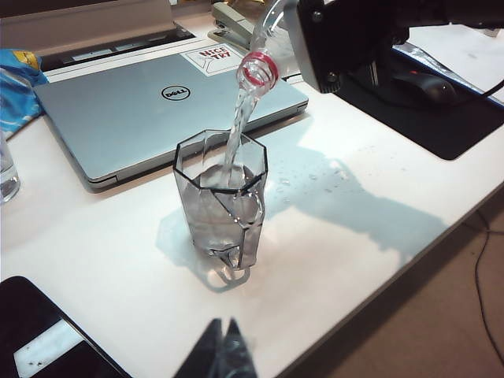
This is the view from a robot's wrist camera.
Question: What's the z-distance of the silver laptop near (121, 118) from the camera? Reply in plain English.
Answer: Depth: 46 centimetres.

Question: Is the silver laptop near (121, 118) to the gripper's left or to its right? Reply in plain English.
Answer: Left, judging by the image.

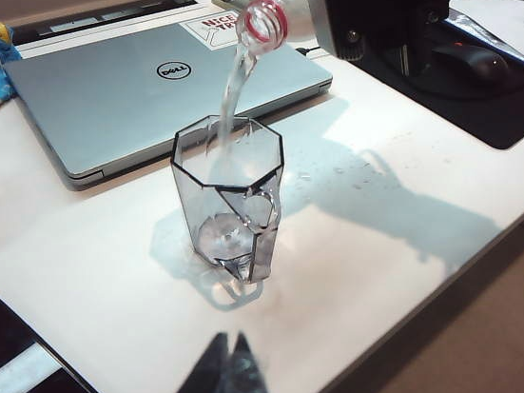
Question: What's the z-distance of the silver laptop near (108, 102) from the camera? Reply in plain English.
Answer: Depth: 46 centimetres.

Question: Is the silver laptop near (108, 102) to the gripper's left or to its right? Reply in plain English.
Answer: Left, judging by the image.

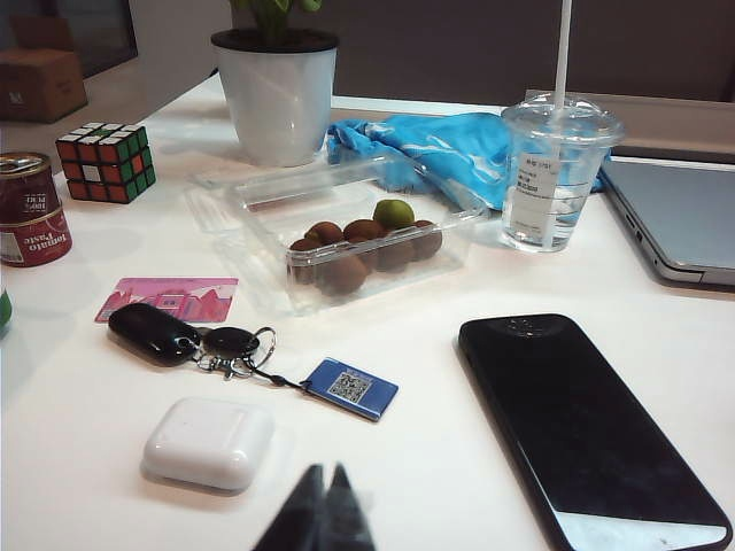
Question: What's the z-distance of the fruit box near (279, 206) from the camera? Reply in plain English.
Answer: Depth: 50 centimetres.

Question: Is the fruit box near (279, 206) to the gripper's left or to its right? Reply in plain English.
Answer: Left, judging by the image.

